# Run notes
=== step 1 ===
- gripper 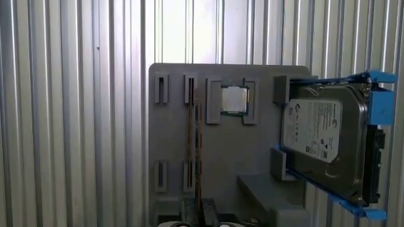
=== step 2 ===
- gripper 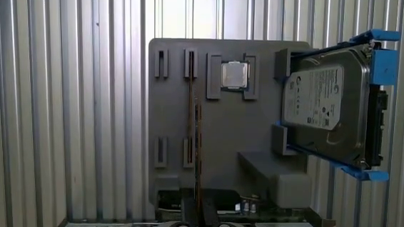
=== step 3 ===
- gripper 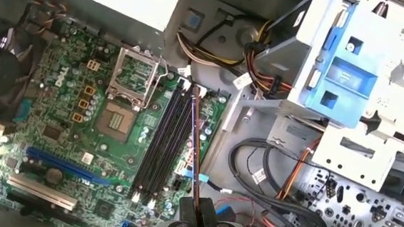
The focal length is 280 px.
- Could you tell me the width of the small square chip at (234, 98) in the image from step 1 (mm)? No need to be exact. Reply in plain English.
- Around 31 mm, I'd say.
